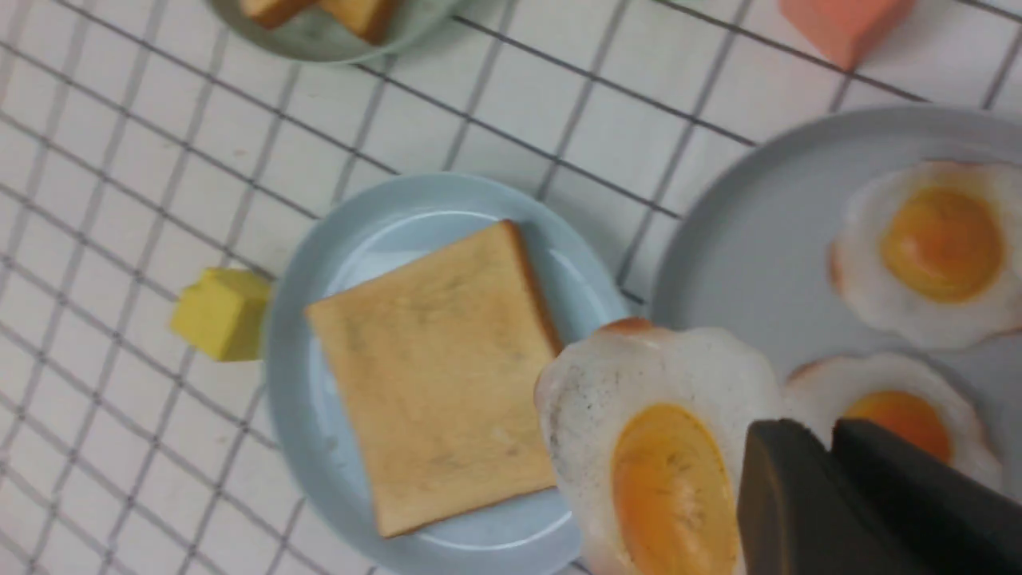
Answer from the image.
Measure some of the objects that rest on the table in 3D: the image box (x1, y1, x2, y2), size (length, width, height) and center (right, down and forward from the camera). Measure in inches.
- yellow block: [170, 268, 271, 362]; [1.5, 1.5, 1.4]; [-5.3, 0.5, 14.4] in

